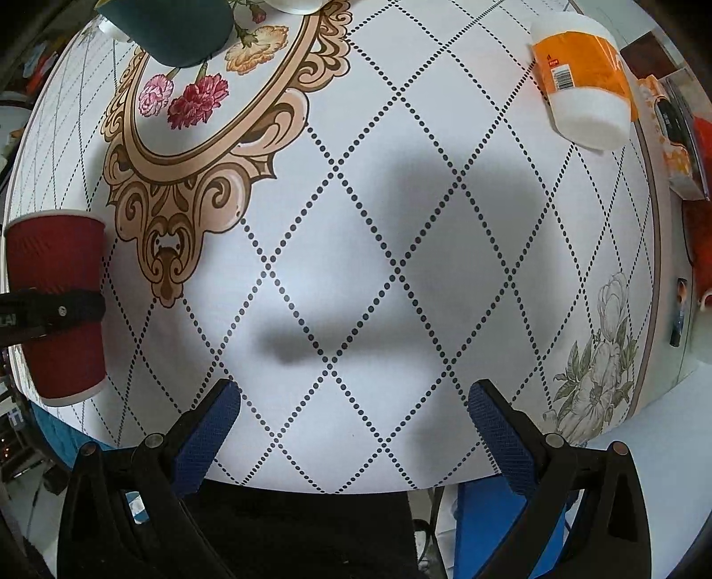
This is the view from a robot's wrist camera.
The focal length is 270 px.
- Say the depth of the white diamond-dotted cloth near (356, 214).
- about 6.1 in
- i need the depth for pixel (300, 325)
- about 6.3 in
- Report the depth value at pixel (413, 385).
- about 6.6 in
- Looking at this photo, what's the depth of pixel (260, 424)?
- about 6.5 in
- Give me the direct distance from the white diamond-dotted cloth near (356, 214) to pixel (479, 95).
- about 5.4 in
